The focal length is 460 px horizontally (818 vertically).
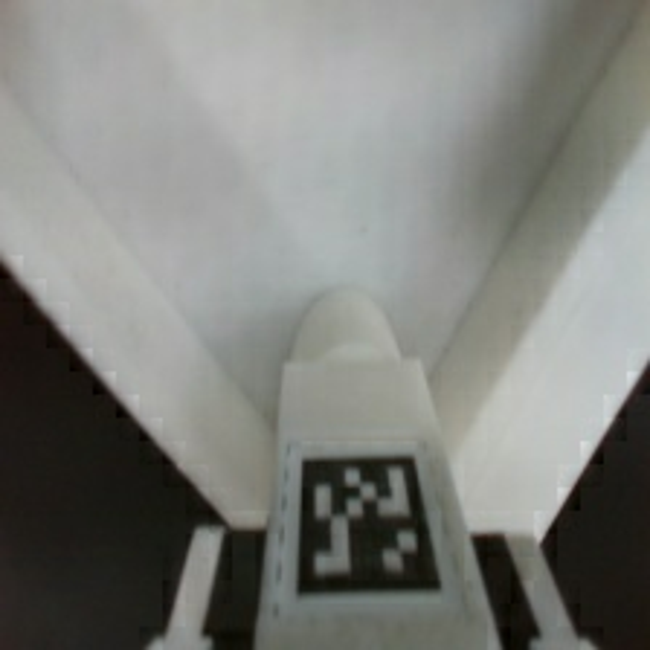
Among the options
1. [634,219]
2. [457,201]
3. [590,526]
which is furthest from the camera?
[590,526]

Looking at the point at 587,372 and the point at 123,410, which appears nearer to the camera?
the point at 587,372

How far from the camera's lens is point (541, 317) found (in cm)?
10.8

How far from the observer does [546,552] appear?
5.92 inches

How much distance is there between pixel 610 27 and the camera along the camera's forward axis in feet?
0.40

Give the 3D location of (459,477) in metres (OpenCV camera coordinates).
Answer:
(0.032, 0.022, 0.114)

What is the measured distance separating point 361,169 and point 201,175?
43 millimetres

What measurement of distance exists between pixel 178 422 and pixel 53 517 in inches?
2.28

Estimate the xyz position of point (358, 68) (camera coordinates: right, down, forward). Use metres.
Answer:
(0.007, -0.037, 0.119)

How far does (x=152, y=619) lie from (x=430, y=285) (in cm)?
10.4

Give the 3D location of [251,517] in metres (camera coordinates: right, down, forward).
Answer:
(-0.019, 0.027, 0.112)

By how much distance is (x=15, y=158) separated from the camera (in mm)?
105

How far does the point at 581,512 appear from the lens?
0.15m

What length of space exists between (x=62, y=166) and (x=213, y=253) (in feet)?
0.13

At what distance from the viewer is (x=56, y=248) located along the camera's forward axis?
4.01 inches

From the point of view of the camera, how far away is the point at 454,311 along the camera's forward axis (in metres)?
0.13

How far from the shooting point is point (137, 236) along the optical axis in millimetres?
123

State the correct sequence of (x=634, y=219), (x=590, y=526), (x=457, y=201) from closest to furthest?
(x=634, y=219)
(x=457, y=201)
(x=590, y=526)

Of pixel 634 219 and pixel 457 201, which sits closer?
pixel 634 219

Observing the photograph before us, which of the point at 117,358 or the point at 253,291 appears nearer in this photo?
the point at 117,358

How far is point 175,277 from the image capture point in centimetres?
12.6

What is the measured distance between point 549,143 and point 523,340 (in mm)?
37

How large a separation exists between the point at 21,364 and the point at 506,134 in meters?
0.14
